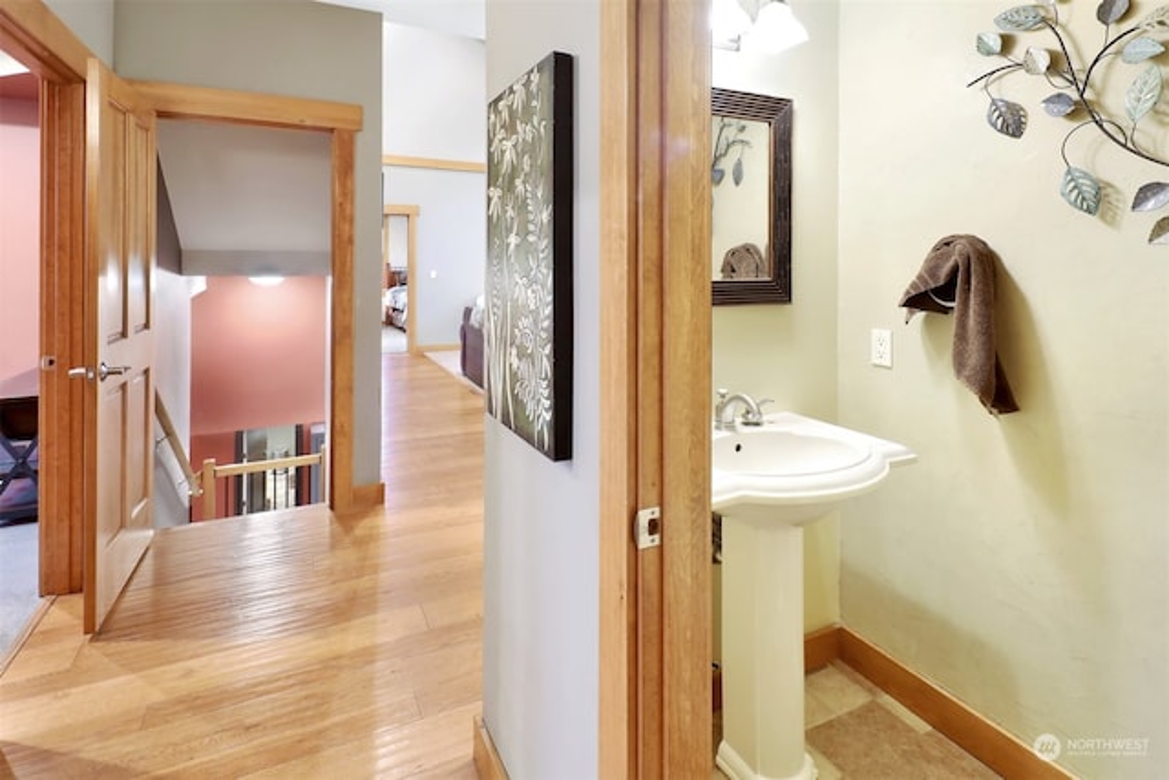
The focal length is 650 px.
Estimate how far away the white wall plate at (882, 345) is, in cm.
196.3
